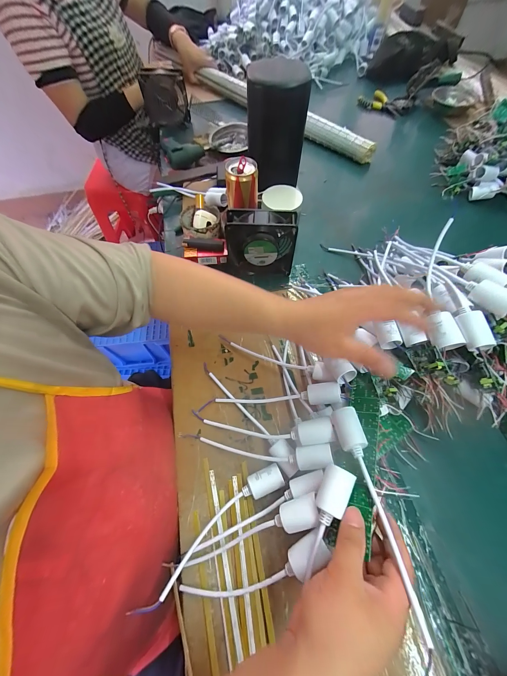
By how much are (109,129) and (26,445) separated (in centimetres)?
100.6

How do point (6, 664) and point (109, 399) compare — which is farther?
point (109, 399)

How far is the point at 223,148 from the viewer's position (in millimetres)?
681

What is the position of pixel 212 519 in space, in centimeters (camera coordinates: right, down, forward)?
(-5.0, 22.5, 31.6)

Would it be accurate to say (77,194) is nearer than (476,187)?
No

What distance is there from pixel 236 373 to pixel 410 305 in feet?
0.86

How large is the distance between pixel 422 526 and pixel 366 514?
0.449ft

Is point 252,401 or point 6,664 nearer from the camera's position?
point 6,664

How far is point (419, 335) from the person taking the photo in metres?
0.32

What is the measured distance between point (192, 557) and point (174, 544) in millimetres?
28

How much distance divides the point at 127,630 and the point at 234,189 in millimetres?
590

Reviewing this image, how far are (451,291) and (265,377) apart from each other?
0.28 m

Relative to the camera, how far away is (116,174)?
1003mm

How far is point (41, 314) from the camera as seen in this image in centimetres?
22.6

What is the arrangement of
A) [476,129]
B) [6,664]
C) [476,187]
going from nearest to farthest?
[6,664], [476,187], [476,129]

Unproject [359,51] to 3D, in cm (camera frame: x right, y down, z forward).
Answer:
(39.1, -105.3, 93.9)

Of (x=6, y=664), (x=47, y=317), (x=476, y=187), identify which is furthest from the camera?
(x=476, y=187)

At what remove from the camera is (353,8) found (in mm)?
916

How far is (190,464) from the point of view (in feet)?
1.17

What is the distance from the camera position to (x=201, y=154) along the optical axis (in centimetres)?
65.0

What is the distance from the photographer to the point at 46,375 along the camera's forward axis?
0.21 meters

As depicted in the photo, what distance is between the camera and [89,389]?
244mm

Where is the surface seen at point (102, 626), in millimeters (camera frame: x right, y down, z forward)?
(-132, 252, 223)
